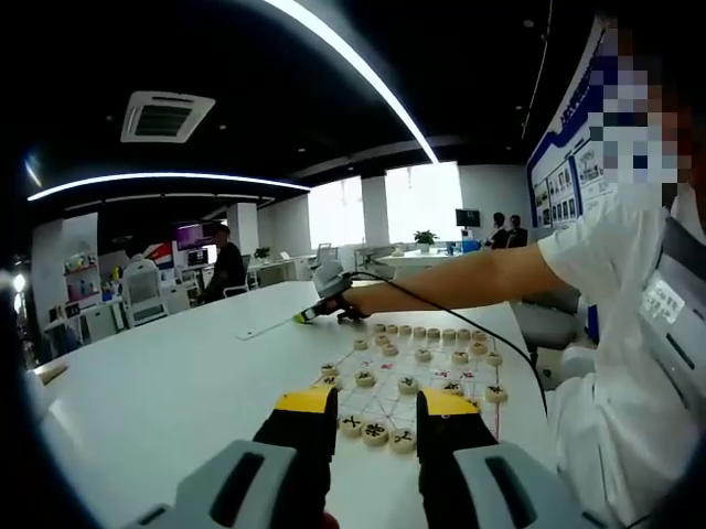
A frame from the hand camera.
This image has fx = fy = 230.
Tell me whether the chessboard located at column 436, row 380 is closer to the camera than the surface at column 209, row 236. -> yes
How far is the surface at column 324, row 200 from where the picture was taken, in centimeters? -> 563.2 centimeters
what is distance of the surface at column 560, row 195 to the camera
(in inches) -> 83.3 inches
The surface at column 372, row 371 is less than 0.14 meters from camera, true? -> no
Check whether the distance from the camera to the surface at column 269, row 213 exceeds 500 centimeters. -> yes
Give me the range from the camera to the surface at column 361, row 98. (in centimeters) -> 228.4 centimeters
